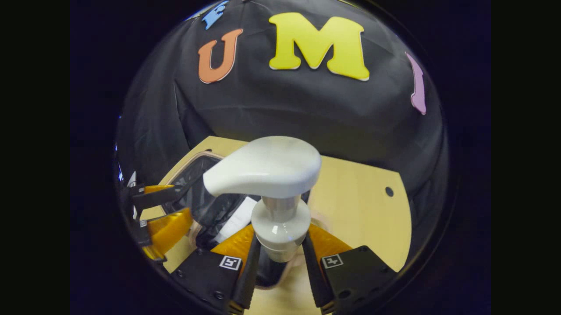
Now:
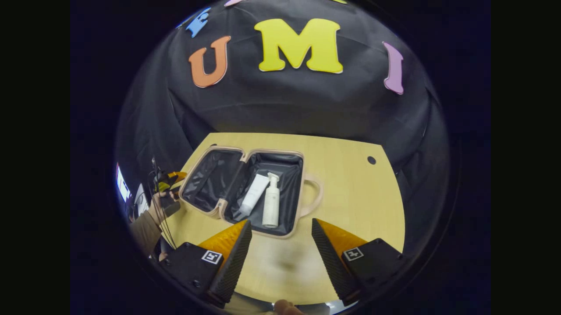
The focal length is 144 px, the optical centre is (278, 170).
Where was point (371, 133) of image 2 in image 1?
[390, 159]
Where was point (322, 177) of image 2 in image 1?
[332, 210]
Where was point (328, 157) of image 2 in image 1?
[339, 183]
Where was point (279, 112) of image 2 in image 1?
[287, 121]
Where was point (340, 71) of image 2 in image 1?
[366, 77]
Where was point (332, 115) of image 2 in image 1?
[350, 131]
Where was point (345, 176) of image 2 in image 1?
[356, 211]
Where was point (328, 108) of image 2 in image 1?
[346, 122]
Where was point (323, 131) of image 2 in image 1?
[336, 151]
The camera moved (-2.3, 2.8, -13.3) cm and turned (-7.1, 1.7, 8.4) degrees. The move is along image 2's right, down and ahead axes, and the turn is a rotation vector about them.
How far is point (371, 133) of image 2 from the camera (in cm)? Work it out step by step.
Same point in image 1: (390, 159)
Lens distortion: too large to triangulate
Depth ≈ 64.9 cm
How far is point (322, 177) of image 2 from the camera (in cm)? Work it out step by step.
Same point in image 1: (332, 210)
Lens distortion: too large to triangulate
Depth ≈ 53.8 cm
